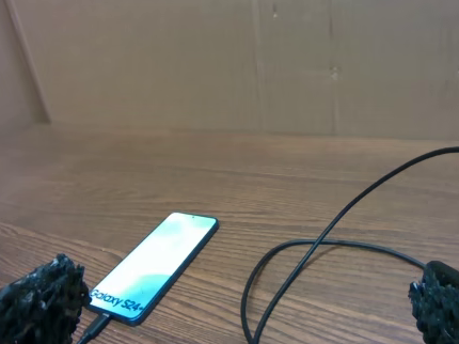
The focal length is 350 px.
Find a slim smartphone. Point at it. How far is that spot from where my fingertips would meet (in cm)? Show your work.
Where the fingertips would meet: pixel (253, 278), depth ≈ 9.5 cm
Slim smartphone: pixel (132, 287), depth ≈ 34.9 cm
Ahead = object depth - fingertip depth = 34.9 - 9.5 = 25.4 cm
Right of the fingertips ≈ -12.3 cm
Down from the fingertips ≈ 10.4 cm
Distance = √(ahead² + right² + down²) = √(25.4² + (-12.3)² + 10.4²) = 30.1 cm
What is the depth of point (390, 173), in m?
0.486
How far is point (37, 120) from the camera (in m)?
1.029
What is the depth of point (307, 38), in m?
0.599
